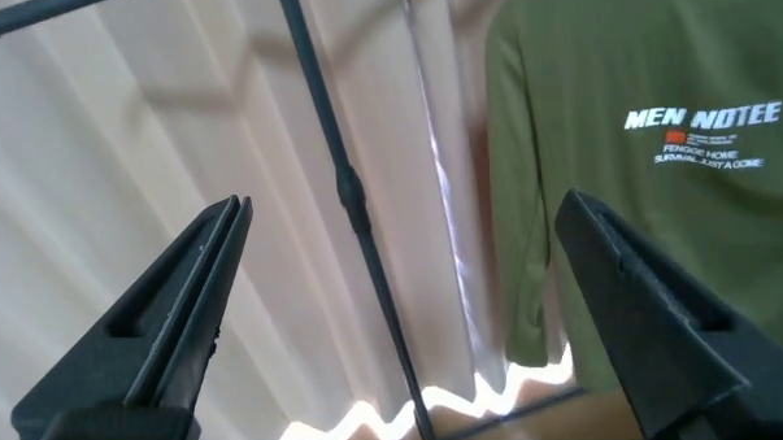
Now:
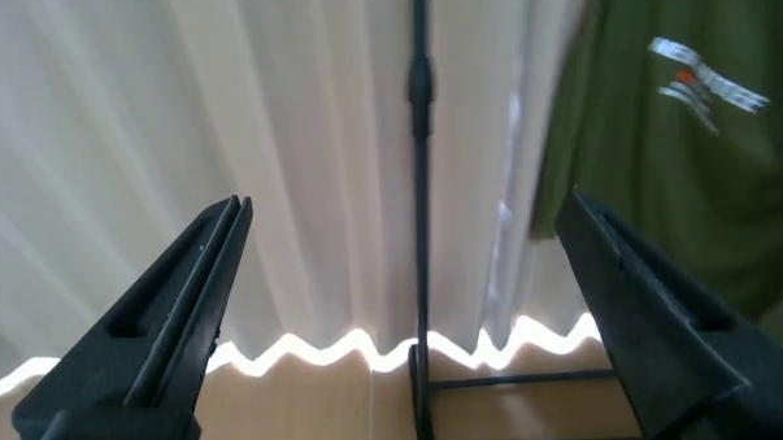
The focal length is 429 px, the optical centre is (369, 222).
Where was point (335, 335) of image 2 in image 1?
[339, 412]
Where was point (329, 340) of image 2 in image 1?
[334, 420]
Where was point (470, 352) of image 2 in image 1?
[471, 399]
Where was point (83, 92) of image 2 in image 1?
[54, 251]
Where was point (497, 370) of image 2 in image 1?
[504, 414]
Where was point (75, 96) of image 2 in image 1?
[47, 256]
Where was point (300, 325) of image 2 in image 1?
[302, 411]
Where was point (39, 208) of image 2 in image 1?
[25, 363]
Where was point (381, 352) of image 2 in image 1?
[386, 420]
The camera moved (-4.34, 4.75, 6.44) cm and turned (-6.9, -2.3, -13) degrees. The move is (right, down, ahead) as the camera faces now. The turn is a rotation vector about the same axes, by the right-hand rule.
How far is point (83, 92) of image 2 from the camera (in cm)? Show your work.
Match in image 1: (54, 251)
Lens distortion: small
Without the rotation = (54, 251) rotated by (6.9, 2.3, 13) degrees = (84, 131)
Disparity in y = 131 - 92 = 39 px
Pixels from centre = 131 - 222 = -91 px
Depth = (focal length * move down - pixels from centre * move ahead) / disparity = (429 * 4.75 - (-91) * 6.44) / 39 = (2037.75 - (-586.04)) / 39 = 2623.79 / 39 = 67.3 cm
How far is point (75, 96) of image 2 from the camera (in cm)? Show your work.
Match in image 1: (47, 256)
Lens distortion: small
Without the rotation = (47, 256) rotated by (6.9, 2.3, 13) degrees = (77, 135)
Disparity in y = 135 - 96 = 39 px
Pixels from centre = 135 - 222 = -87 px
Depth = (focal length * move down - pixels from centre * move ahead) / disparity = (429 * 4.75 - (-87) * 6.44) / 39 = (2037.75 - (-560.28)) / 39 = 2598.03 / 39 = 66.6 cm
